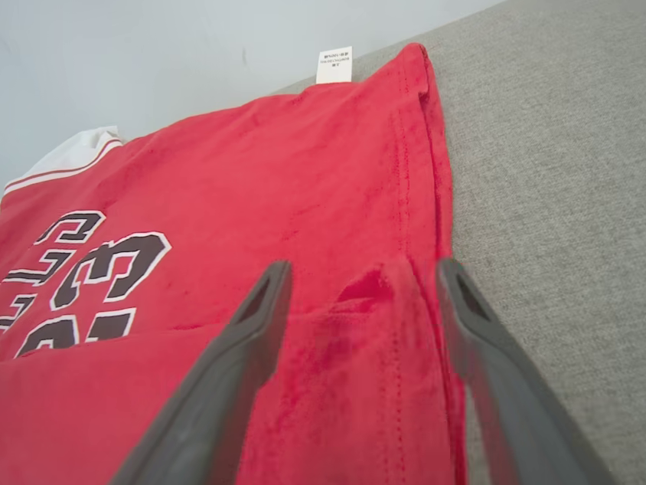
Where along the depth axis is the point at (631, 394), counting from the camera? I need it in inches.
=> 3.5in
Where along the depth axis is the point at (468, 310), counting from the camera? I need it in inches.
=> 3.3in
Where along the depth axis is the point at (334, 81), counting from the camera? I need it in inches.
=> 10.5in
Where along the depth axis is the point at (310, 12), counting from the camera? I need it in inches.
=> 18.0in
